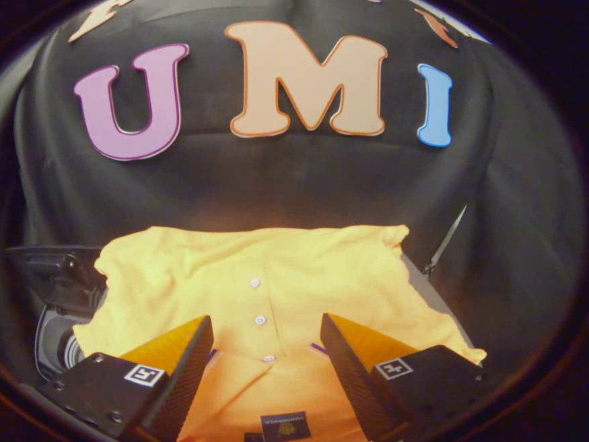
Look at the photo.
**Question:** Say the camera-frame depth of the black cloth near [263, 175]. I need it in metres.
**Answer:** Looks like 0.502 metres.

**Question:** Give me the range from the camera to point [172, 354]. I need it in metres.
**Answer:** It's roughly 0.080 metres from the lens.

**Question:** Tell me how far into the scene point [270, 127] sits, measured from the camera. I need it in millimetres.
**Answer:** That's 433 millimetres.

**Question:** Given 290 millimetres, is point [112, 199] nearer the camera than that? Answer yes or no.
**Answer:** no

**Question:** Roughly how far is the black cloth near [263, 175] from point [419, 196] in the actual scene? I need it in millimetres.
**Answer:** It's about 519 millimetres.

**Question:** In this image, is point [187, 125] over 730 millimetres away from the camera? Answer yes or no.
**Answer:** no

